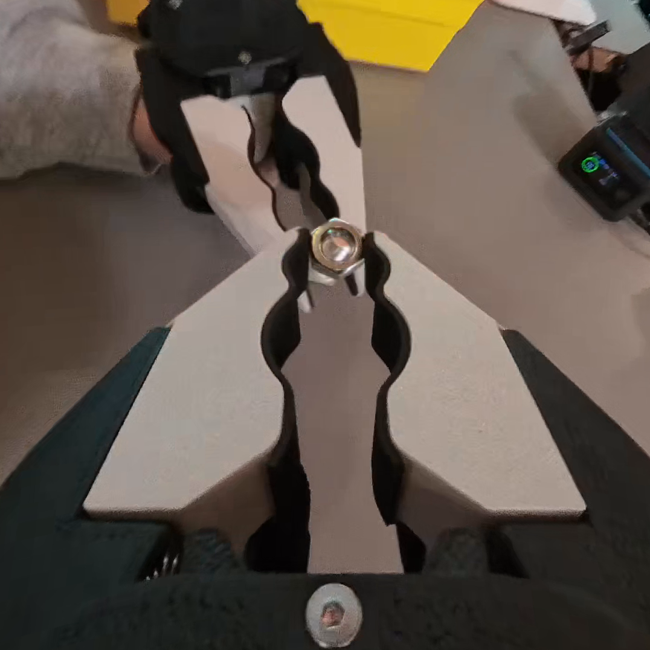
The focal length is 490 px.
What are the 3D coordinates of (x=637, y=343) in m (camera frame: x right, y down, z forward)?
(0.244, 0.011, 0.375)

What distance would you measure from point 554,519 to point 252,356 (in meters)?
0.054

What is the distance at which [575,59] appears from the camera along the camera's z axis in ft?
1.760

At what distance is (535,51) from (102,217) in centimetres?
47.5

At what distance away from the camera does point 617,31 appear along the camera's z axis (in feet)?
1.847

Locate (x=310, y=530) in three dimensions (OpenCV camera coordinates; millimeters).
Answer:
(-6, 102, 261)

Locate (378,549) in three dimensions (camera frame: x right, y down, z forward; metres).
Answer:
(0.029, 0.114, 0.267)

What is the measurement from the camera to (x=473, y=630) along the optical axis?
0.170ft

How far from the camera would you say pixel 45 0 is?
248 millimetres

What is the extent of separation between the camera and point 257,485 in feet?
0.238

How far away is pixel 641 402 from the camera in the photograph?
0.354 m

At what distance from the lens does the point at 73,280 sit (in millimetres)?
270

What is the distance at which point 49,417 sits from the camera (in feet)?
0.803

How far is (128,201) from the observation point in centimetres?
29.6
